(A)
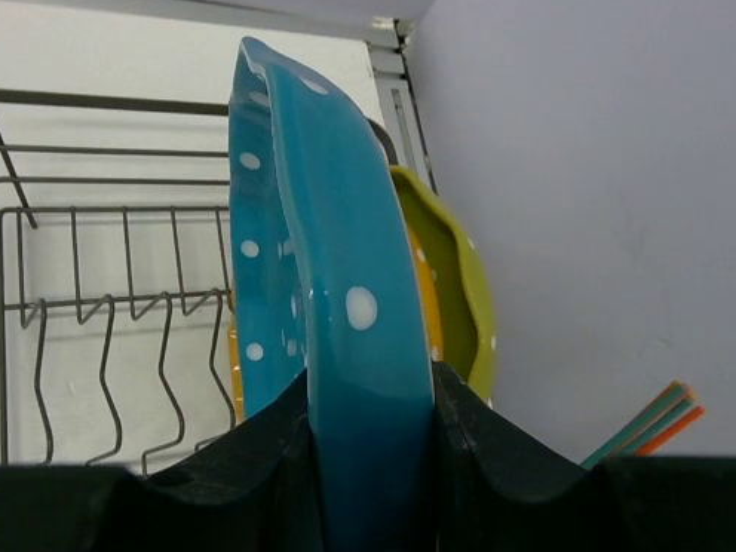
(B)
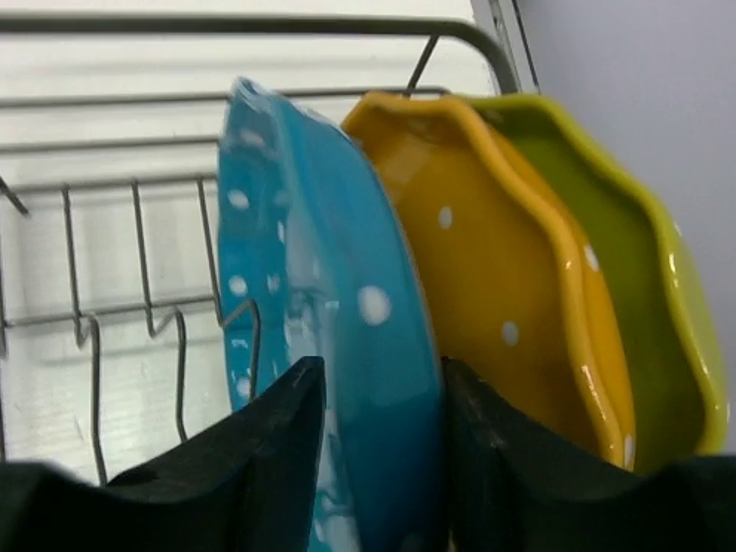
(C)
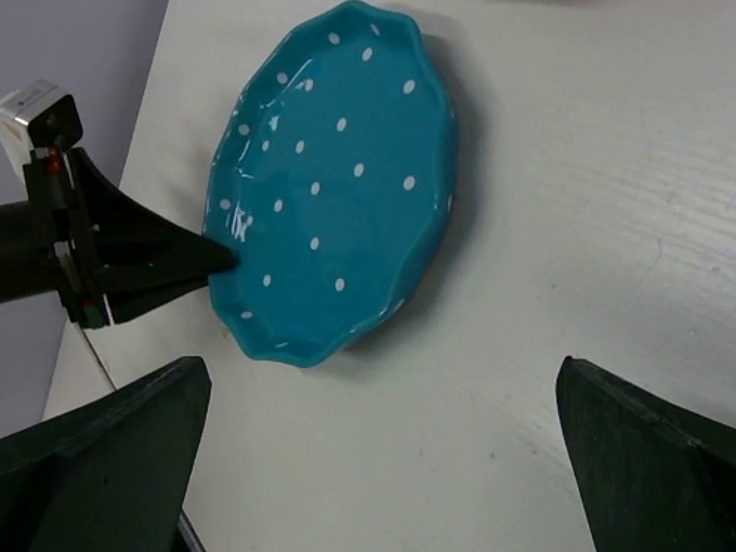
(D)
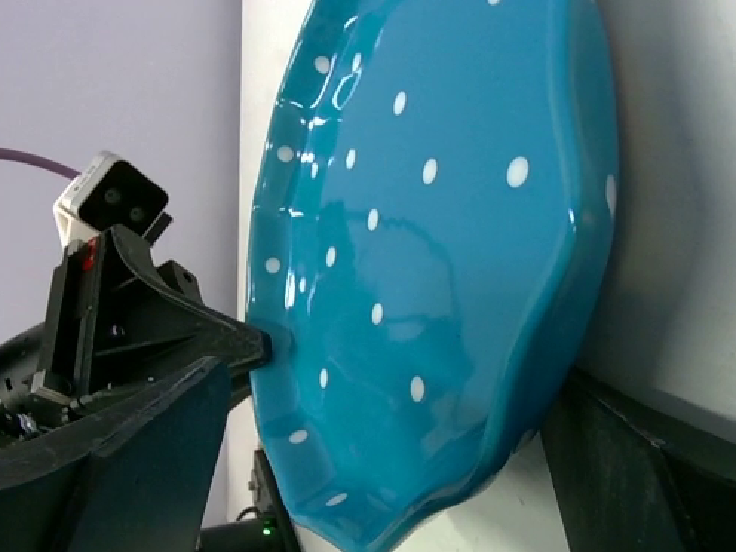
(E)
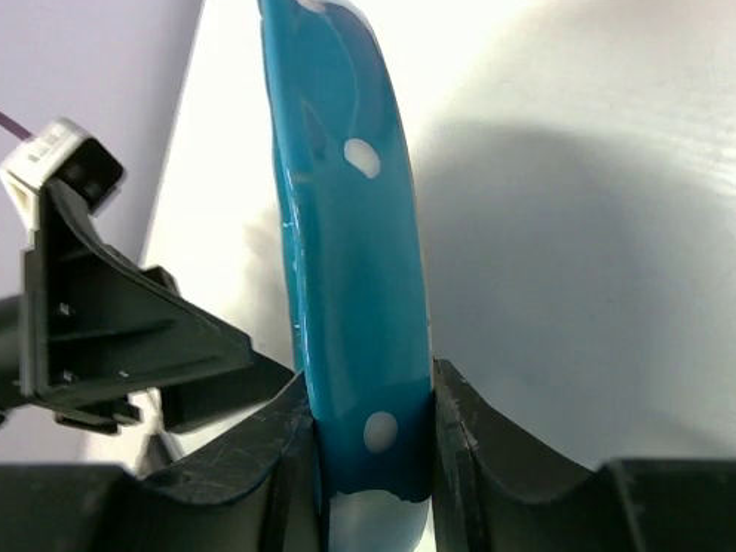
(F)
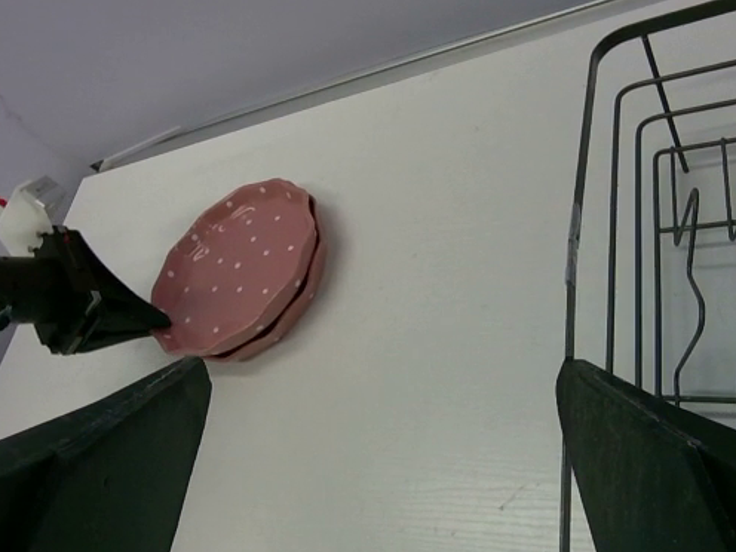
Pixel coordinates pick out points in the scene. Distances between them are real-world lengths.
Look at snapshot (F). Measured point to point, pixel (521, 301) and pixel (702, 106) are 17 cm apart.
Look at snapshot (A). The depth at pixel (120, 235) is 40 cm.
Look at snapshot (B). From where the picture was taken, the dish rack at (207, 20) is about 21 cm away.
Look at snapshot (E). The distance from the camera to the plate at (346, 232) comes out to 11 cm.
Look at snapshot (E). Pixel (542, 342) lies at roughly 22 cm from the camera.
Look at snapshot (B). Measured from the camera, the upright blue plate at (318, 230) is 12 cm away.
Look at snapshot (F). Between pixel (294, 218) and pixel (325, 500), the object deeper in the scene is pixel (294, 218).
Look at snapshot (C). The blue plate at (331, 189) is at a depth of 32 cm.
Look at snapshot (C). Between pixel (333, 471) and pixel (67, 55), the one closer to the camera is pixel (333, 471).
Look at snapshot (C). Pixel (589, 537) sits 20 cm from the camera.
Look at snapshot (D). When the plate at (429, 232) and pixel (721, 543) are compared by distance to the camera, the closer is pixel (721, 543).
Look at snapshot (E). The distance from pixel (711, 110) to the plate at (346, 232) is 14 cm.
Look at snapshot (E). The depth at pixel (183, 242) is 55 cm.
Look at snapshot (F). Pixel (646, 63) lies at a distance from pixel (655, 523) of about 45 cm.
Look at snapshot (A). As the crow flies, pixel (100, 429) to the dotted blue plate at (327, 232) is 31 cm.
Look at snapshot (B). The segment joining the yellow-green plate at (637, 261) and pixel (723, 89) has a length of 21 cm.
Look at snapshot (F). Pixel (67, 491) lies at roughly 9 cm from the camera.
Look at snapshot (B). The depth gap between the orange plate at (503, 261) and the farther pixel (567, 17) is 25 cm.
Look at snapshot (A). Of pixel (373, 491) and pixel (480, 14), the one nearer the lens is pixel (373, 491).
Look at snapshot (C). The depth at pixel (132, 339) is 53 cm.
